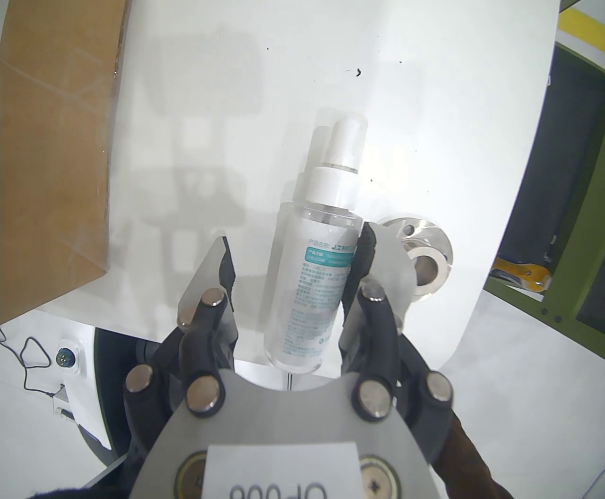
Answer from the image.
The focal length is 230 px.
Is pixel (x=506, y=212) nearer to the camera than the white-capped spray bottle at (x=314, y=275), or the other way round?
the white-capped spray bottle at (x=314, y=275)
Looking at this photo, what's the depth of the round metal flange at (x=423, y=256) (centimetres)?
13.4 cm
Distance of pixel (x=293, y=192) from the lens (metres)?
0.143 m
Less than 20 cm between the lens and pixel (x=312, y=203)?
yes
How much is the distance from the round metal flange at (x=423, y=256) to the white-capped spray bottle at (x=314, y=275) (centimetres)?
7.5 cm
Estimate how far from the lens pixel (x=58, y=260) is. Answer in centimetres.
12.1 cm
